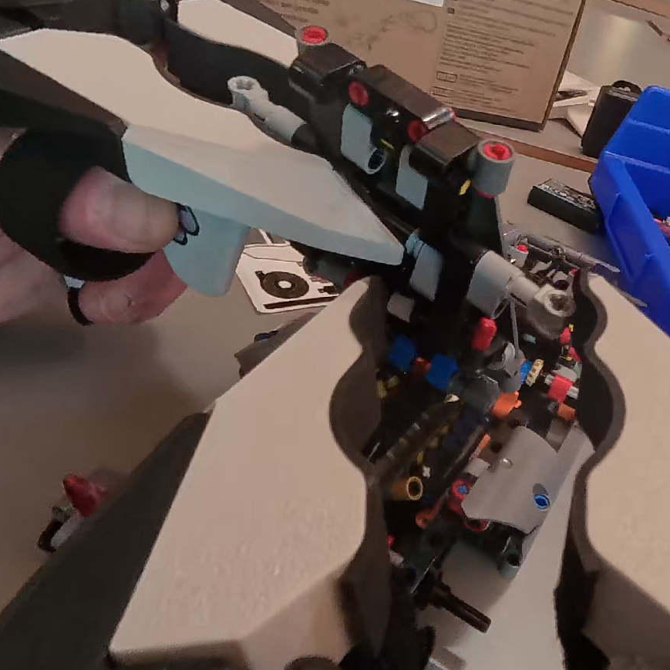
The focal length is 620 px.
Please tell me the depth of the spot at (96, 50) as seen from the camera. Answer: 16.8 centimetres
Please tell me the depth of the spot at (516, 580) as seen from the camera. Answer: 21.0 centimetres
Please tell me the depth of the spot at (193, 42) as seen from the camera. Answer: 18.5 centimetres
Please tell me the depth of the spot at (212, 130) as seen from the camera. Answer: 15.2 centimetres
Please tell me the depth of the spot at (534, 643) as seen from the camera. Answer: 19.4 centimetres
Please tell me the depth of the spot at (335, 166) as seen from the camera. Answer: 15.3 centimetres
